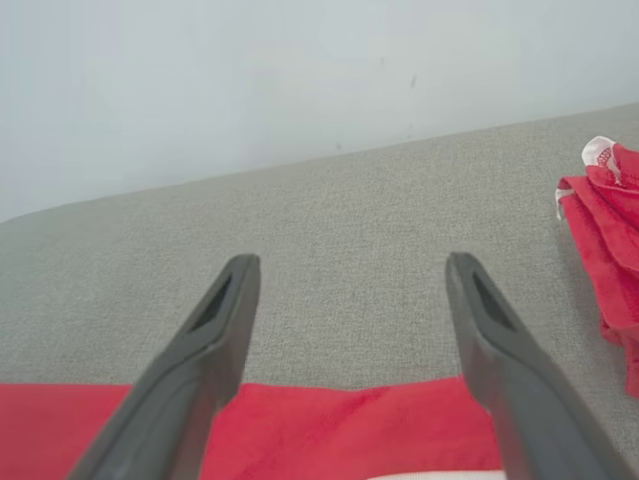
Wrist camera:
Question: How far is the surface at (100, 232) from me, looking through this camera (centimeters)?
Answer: The depth is 50.8 cm.

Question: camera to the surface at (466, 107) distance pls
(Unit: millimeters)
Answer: Roughly 583 mm.

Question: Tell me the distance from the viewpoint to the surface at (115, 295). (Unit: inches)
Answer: Depth: 16.0 in.

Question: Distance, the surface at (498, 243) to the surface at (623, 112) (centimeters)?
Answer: That's roughly 20.4 cm.

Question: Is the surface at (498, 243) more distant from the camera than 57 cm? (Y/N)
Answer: N.

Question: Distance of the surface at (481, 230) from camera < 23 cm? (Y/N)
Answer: N.

